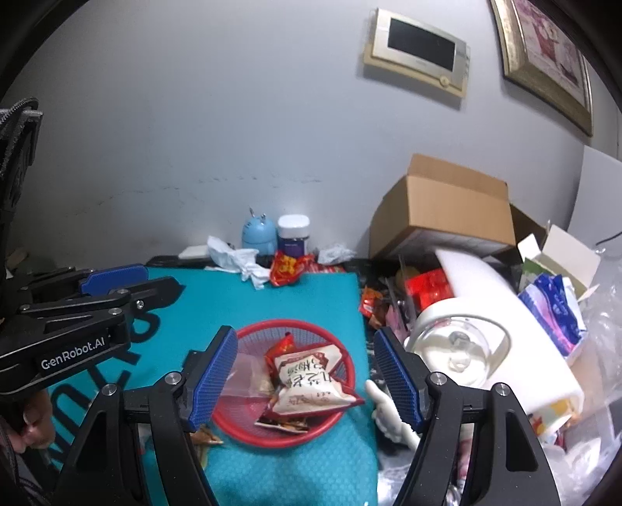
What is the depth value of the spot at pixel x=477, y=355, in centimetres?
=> Somewhere near 15.4 centimetres.
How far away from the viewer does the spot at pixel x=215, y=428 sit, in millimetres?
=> 238 millimetres, roughly.
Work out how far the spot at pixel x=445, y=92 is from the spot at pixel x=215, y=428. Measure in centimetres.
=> approx 72.8 centimetres
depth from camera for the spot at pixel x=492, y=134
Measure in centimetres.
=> I'd say 38.1 centimetres.
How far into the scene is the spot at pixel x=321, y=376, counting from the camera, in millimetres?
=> Maybe 217 millimetres.
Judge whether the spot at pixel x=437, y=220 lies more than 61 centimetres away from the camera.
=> no
